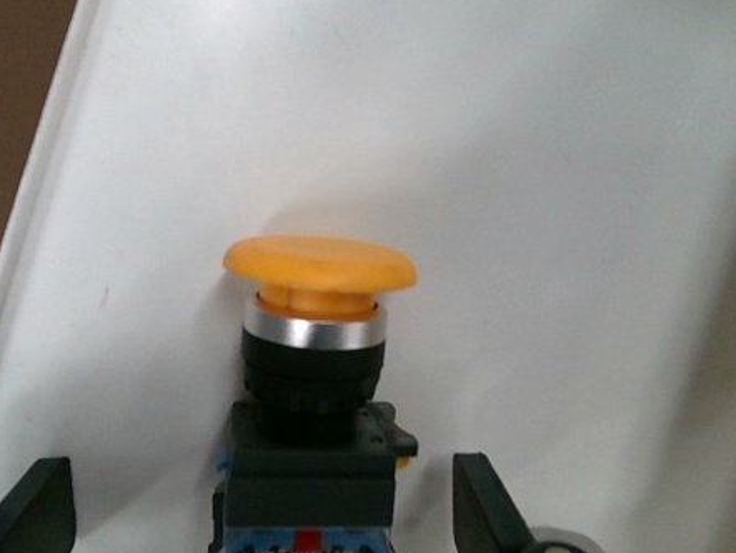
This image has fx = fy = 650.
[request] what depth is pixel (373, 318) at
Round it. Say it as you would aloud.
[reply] twelve centimetres
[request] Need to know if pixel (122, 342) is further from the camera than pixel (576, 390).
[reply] no
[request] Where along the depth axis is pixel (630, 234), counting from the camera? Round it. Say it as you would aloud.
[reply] sixteen centimetres
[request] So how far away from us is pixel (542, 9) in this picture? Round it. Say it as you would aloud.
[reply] fifteen centimetres
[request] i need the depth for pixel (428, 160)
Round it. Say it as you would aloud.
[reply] fifteen centimetres
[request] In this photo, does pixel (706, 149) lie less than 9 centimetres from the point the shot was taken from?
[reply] no
